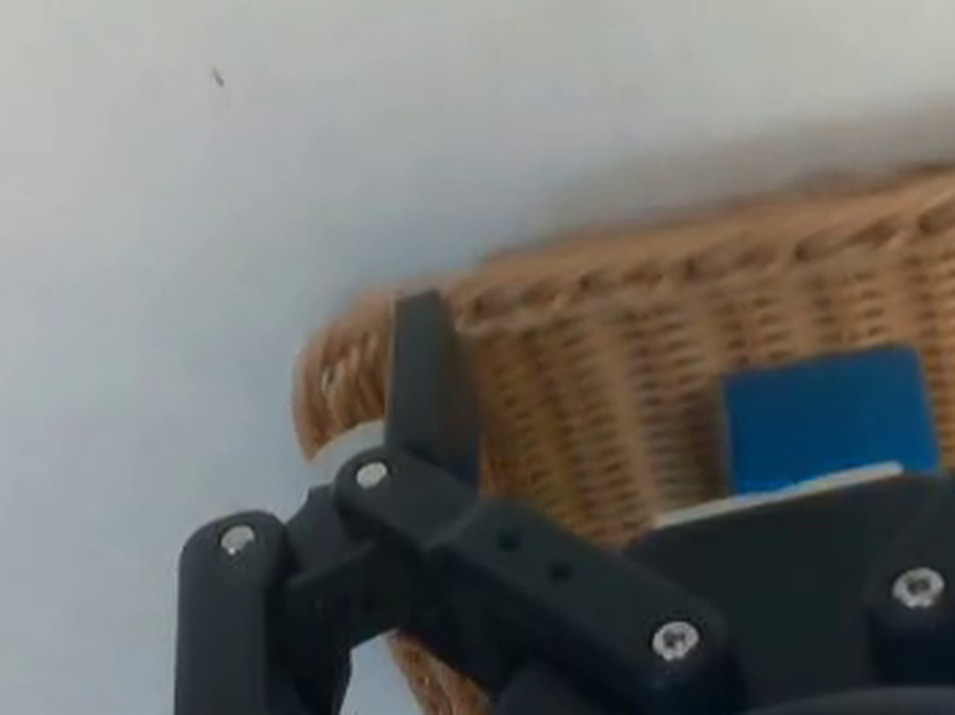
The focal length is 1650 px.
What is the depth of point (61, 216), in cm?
43.7
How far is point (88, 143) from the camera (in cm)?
42.2
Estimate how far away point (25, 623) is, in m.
0.537
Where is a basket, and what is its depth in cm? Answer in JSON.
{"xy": [560, 375], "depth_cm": 44.4}
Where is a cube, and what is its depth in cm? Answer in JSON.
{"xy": [830, 413], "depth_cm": 41.8}
